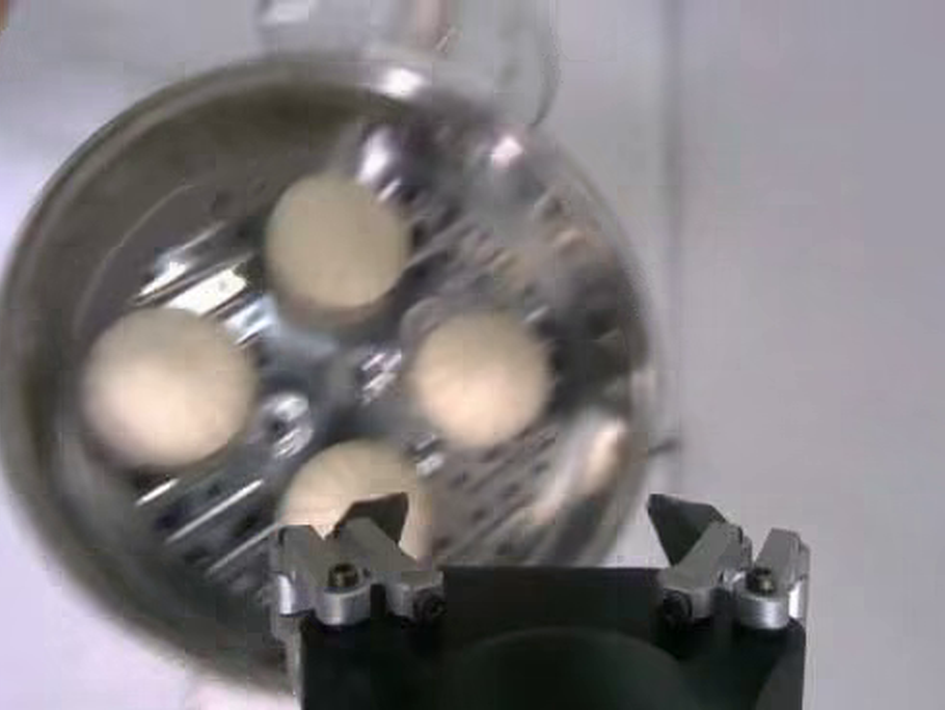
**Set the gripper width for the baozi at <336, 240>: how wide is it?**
7.6 cm

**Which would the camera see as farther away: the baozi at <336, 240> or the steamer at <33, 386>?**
the baozi

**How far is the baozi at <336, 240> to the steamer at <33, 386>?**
15.2 cm

